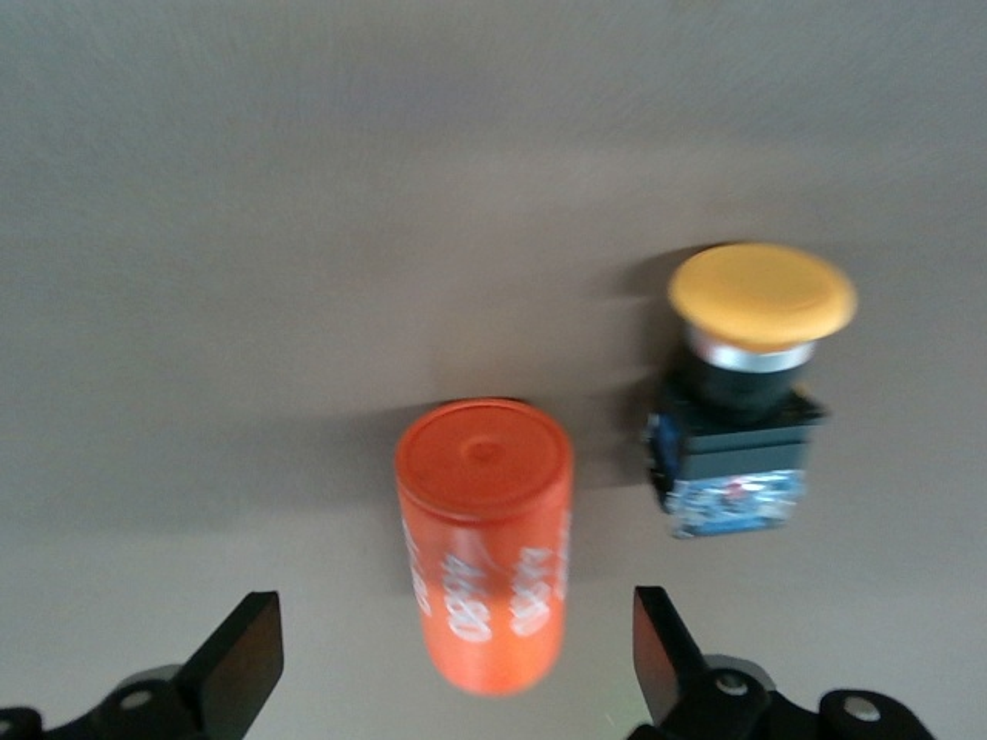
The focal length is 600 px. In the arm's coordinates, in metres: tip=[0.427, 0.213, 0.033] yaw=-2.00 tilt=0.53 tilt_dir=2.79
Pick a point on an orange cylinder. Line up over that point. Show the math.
Orange cylinder: pixel (485, 463)
Where the gripper would land: (460, 602)
Offset right in the picture ≈ 0.008 m
Offset up in the picture ≈ 0.038 m
Picture right, in the arm's axes = (cos(yaw), sin(yaw)) = (cos(-2.00), sin(-2.00)) = (-0.416, -0.909)
Picture up, in the arm's axes = (-sin(yaw), cos(yaw)) = (0.909, -0.416)
Move = offset right × picture right + offset up × picture up = 0.008 × (-0.416, -0.909) + 0.038 × (0.909, -0.416) = (0.031, -0.023) m
Target = tip + move = (0.427, 0.213) + (0.031, -0.023) = (0.458, 0.190) m
Length of the move = √(0.031² + (-0.023)²) = 0.039 m
Lined up before the move (within 0.02 m)? 0.039 ≥ 0.02, so no
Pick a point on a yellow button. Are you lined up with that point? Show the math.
Yellow button: pixel (759, 296)
Where the gripper would land: (460, 602)
Offset right in the picture ≈ 0.072 m
Offset up in the picture ≈ 0.081 m
Picture right, in the arm's axes = (cos(yaw), sin(yaw)) = (cos(-2.00), sin(-2.00)) = (-0.416, -0.909)
Picture up, in the arm's axes = (-sin(yaw), cos(yaw)) = (0.909, -0.416)
Move = offset right × picture right + offset up × picture up = 0.072 × (-0.416, -0.909) + 0.081 × (0.909, -0.416) = (0.044, -0.099) m
Target = tip + move = (0.427, 0.213) + (0.044, -0.099) = (0.471, 0.114) m
Length of the move = √(0.044² + (-0.099)²) = 0.108 m
Lined up (within 0.02 m)? 0.108 ≥ 0.02, so no
